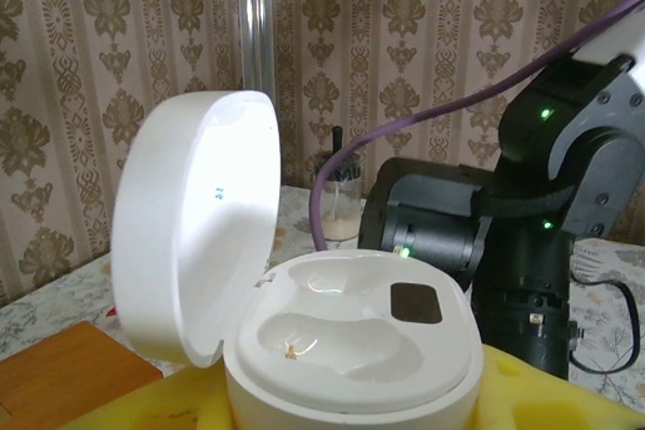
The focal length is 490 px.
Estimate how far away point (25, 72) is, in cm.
50.8
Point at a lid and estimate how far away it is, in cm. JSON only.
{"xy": [196, 217], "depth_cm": 8.1}
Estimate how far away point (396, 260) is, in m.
0.097
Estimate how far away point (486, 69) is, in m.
0.722
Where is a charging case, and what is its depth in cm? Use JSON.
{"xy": [351, 351], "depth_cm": 7.1}
